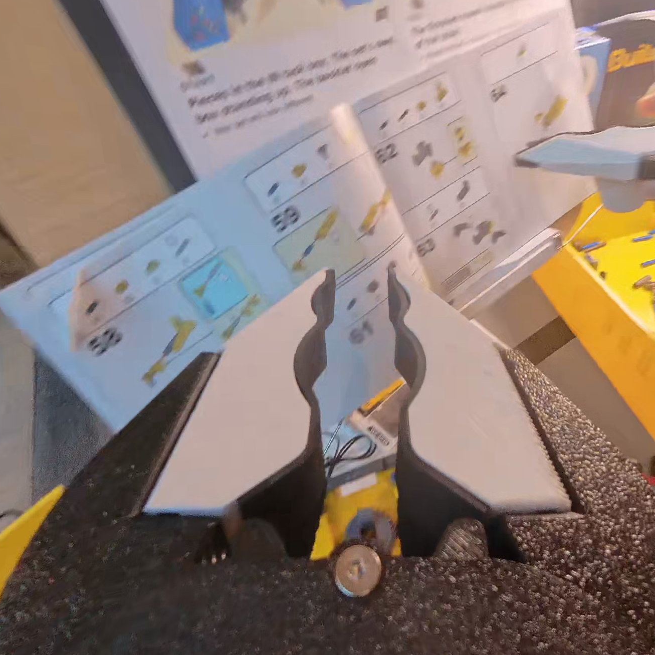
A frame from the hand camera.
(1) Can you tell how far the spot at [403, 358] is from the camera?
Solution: 10.6 cm
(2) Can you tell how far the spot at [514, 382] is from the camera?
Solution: 8.4 cm
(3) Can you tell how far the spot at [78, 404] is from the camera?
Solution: 155.8 cm
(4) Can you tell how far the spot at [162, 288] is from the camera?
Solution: 18.9 cm
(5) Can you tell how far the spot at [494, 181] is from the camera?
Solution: 25.5 cm
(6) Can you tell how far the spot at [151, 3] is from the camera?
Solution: 17.9 cm
